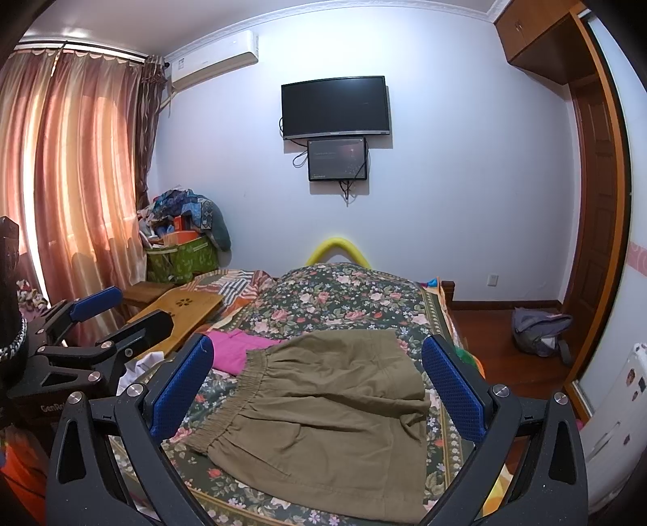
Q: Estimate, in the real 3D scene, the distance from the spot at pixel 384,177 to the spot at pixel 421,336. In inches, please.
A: 49.9 inches
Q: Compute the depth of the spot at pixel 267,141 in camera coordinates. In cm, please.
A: 165.5 centimetres
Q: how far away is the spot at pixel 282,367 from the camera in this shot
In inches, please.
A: 20.5 inches
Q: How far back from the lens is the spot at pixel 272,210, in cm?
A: 182.5 centimetres
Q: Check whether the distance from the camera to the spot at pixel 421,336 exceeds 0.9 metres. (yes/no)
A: no
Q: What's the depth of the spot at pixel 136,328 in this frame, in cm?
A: 11.2 centimetres
